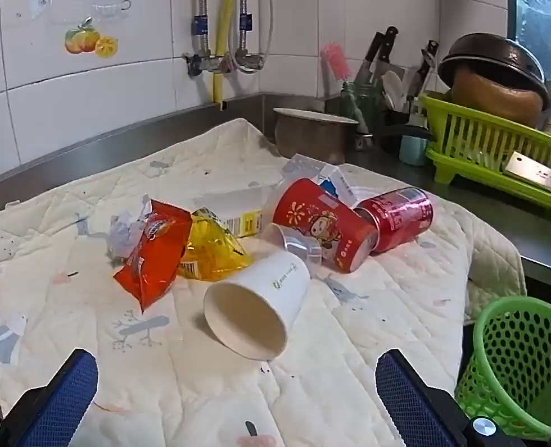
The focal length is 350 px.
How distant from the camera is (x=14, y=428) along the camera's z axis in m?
0.05

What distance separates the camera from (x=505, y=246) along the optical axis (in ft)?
1.53

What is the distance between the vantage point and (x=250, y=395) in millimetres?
236

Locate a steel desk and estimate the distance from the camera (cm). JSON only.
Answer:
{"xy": [487, 207], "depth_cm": 60.6}

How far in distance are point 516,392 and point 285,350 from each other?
0.54 m

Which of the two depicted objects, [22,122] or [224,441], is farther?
[22,122]

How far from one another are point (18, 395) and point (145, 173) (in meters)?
0.42

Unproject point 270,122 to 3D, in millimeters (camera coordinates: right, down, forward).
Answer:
(-10, -264, 875)

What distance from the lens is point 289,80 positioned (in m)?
0.83

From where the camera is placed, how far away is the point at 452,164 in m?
0.66

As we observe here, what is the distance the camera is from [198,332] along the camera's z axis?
290mm

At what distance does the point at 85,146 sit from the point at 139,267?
0.825ft

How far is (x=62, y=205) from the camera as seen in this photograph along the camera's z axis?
40.1cm

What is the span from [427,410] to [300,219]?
0.31m

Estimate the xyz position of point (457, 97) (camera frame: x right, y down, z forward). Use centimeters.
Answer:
(40.1, -27.8, 64.8)

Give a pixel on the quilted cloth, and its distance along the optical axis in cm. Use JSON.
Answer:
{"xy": [188, 432], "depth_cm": 20.1}

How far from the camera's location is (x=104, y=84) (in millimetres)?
461

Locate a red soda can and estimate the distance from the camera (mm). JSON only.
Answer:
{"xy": [400, 218], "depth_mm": 392}

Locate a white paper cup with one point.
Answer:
(256, 308)

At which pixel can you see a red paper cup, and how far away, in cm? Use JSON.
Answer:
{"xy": [324, 224], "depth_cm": 36.8}

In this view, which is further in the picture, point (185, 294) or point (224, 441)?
point (185, 294)

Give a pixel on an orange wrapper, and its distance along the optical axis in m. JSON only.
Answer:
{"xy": [151, 258], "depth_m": 0.310}
